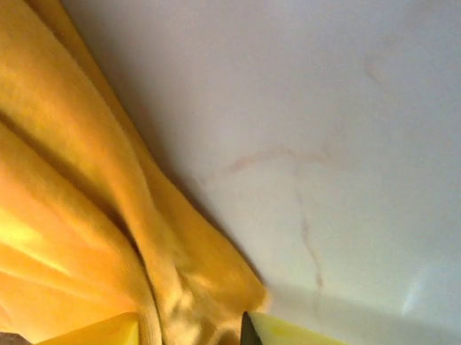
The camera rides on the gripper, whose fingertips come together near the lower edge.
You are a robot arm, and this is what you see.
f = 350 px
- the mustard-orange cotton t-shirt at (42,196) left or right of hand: left
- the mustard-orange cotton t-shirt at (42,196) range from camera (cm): 8
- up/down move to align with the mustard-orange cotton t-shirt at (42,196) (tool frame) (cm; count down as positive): -4
